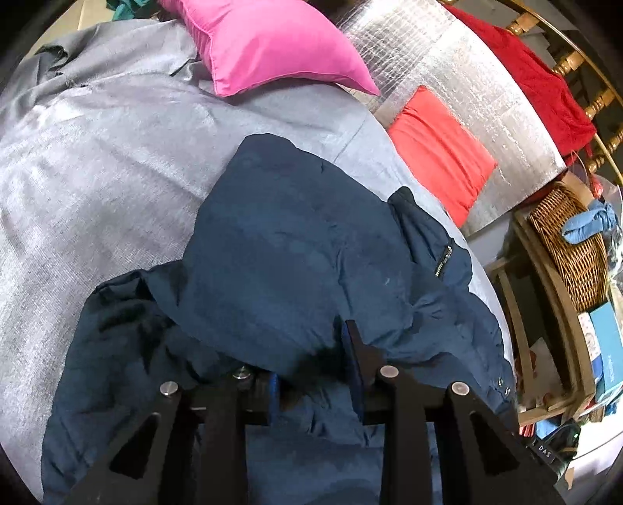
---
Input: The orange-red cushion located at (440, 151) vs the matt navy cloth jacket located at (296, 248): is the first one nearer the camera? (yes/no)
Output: No.
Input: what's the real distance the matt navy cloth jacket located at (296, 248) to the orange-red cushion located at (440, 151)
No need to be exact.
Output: About 0.72 metres.
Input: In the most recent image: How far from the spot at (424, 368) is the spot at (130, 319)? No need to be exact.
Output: About 0.16 metres.
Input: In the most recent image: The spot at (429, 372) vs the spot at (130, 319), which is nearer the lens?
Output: The spot at (130, 319).
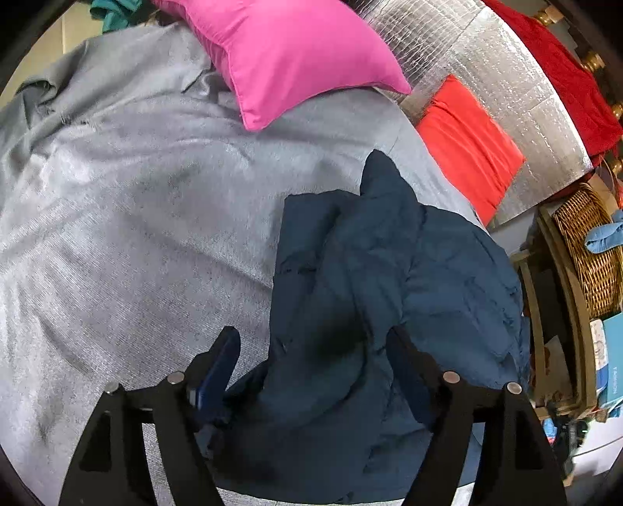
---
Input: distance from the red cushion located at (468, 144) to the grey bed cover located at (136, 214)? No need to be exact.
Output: About 0.78 metres.
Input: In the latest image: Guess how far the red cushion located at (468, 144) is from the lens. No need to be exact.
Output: About 0.53 metres.
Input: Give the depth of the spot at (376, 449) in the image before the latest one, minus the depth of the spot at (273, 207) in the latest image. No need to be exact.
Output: -0.10 metres.
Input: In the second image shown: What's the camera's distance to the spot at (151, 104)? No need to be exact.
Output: About 0.19 metres.
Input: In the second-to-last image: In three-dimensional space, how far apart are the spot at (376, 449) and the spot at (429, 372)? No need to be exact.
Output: About 0.06 metres.
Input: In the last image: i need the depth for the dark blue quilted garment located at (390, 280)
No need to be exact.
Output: About 0.16 metres.
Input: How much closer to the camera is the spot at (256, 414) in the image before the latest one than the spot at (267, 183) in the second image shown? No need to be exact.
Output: 0.16 metres.
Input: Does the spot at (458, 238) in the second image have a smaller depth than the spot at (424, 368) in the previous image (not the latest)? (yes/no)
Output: No.
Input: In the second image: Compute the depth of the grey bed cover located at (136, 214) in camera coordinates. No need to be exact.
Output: About 0.14 metres.
